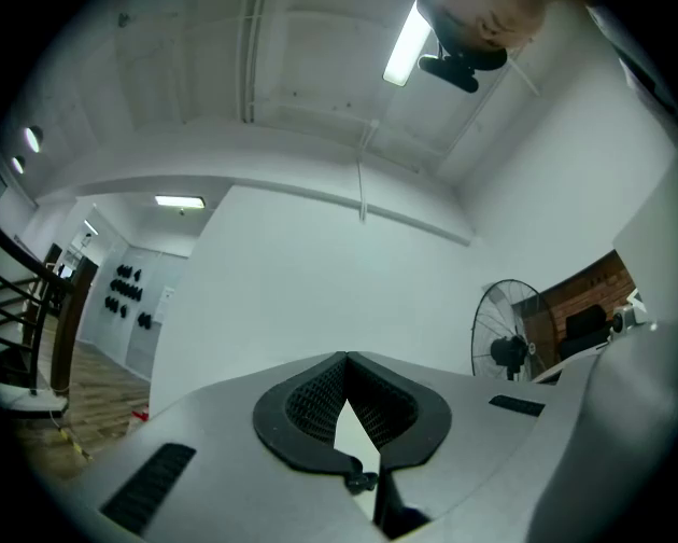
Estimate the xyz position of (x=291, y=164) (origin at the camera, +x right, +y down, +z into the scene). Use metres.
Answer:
(-0.420, -0.944, 1.250)

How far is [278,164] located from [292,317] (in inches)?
50.01

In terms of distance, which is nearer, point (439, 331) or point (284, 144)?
point (439, 331)

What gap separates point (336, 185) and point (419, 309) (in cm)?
114.4

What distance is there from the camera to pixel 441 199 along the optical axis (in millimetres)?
1661

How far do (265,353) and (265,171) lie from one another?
1.307 metres

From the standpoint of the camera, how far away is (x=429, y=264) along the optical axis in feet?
3.965

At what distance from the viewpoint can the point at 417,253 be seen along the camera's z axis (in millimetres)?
1219

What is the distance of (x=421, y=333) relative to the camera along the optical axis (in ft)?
3.047

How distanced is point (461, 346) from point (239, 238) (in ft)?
5.509

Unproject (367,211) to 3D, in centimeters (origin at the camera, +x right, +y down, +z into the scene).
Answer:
(23.6, -49.7, 129.2)

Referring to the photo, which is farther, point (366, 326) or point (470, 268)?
point (470, 268)

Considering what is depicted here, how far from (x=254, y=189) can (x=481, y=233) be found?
88.96 inches

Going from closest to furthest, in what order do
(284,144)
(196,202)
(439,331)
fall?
(439,331) < (284,144) < (196,202)

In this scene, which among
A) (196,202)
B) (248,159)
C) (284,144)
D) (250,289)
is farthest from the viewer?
(196,202)

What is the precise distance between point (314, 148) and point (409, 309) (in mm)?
1764

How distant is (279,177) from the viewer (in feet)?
3.747

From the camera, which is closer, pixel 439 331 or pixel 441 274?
pixel 439 331

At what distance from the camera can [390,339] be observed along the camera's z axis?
0.862 metres

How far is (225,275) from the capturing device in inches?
30.85

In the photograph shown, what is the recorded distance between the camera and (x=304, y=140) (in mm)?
1486

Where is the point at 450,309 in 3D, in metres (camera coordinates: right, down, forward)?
(0.841, 0.288, 1.071)

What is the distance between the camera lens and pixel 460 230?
1.494 meters
